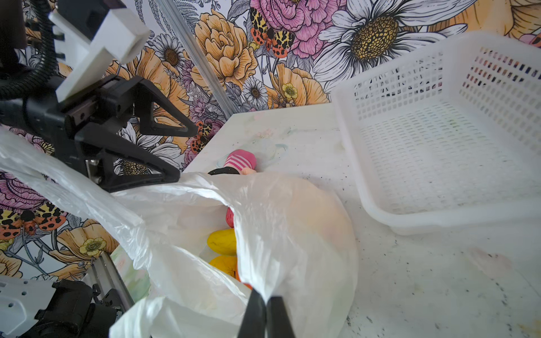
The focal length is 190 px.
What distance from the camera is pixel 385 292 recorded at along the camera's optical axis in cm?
25.4

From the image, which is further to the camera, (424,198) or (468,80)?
(468,80)

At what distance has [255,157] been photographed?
23.40 inches

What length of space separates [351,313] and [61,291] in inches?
20.02

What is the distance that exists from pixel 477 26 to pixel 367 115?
0.220 metres

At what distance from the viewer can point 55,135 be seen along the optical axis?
154 millimetres

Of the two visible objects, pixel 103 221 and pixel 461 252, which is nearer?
pixel 103 221

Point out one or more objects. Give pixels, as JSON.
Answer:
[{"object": "bag", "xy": [292, 234]}]

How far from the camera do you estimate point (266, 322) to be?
6.7 centimetres

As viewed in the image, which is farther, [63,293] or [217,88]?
[217,88]

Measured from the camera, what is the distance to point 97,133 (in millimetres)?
164

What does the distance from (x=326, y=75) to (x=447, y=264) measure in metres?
0.521

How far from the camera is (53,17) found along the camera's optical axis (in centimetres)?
13.5

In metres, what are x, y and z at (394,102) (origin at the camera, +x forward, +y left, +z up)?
(0.427, -0.292, 0.161)

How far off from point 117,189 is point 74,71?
0.101 meters

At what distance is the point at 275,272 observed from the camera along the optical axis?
0.340 ft

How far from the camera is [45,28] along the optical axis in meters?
0.139

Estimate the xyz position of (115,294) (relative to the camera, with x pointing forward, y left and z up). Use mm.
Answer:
(480, 380, -273)
